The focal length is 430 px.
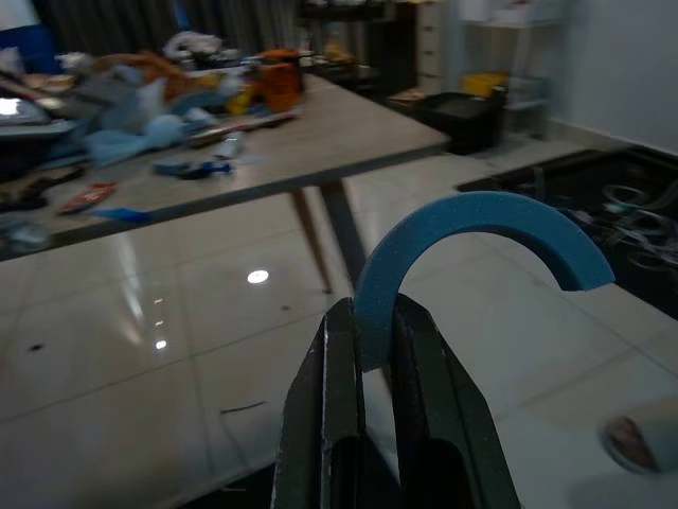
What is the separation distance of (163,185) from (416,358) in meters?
0.52

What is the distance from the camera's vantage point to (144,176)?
57.1 cm

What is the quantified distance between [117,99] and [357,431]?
742 millimetres

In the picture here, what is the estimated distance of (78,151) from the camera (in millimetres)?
695

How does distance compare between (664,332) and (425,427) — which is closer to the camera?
(425,427)

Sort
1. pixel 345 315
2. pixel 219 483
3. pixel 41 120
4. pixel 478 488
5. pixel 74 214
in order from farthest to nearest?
pixel 219 483 → pixel 41 120 → pixel 74 214 → pixel 345 315 → pixel 478 488

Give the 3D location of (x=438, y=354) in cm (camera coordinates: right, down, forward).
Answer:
(1.9, 2.0, 8.1)

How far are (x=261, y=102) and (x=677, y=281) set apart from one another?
4.114ft

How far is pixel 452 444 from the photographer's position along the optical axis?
6.5 centimetres

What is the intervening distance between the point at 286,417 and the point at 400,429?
0.02 metres

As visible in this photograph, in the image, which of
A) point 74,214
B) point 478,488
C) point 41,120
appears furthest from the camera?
point 41,120

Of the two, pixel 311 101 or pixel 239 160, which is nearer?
pixel 239 160

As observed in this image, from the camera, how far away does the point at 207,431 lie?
1.08 meters

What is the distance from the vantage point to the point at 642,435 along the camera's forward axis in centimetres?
75.3

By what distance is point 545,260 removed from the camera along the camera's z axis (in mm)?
106

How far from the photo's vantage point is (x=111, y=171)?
2.009 feet

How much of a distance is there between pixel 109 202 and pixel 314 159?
0.831ft

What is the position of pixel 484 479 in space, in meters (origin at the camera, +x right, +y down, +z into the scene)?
(0.021, 0.034, 0.063)

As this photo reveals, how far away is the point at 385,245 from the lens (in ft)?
0.32

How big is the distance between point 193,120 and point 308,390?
0.69 m

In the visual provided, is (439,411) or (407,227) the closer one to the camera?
(439,411)

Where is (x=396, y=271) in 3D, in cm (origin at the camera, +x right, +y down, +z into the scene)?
(1.3, 0.6, 9.7)

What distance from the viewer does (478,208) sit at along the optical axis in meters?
0.10
